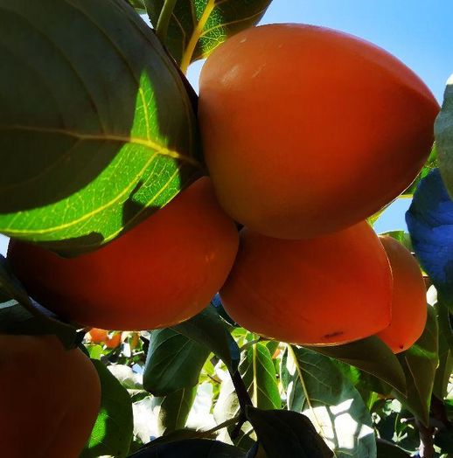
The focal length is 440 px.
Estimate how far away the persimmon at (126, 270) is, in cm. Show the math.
Endpoints: (31, 296), (237, 229)
True span ≈ 7.0 cm
Span in the image = sqrt((237 - 31)^2 + (296 - 229)^2) = 217 px
Distance from the camera = focal length * true span / span in the image = 440 * 7.0 / 217 = 14.2 cm
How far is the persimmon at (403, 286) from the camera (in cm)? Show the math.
Endpoints: (395, 239), (395, 353)
True span ≈ 5.4 cm
Span in the image = 353 - 239 = 114 px
Distance from the camera = focal length * true span / span in the image = 440 * 5.4 / 114 = 20.8 cm
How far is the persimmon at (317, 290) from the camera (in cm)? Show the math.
Endpoints: (220, 290), (392, 289)
True span ≈ 6.5 cm
Span in the image = sqrt((392 - 220)^2 + (290 - 289)^2) = 172 px
Distance from the camera = focal length * true span / span in the image = 440 * 6.5 / 172 = 16.6 cm
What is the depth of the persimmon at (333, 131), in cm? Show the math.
Endpoints: (198, 106), (439, 106)
True span ≈ 6.9 cm
Span in the image = 439 - 198 = 241 px
Distance from the camera = focal length * true span / span in the image = 440 * 6.9 / 241 = 12.6 cm
